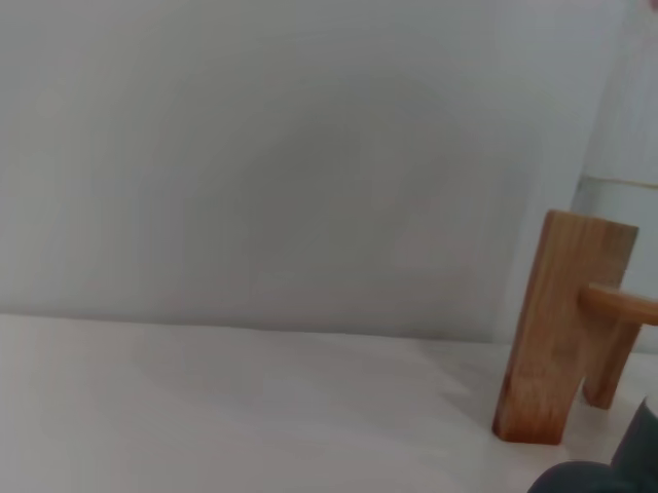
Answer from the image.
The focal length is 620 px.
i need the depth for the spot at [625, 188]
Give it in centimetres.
37.6 cm
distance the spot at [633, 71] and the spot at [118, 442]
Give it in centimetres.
36.3 cm
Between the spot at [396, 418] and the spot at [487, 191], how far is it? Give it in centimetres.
26.6 cm
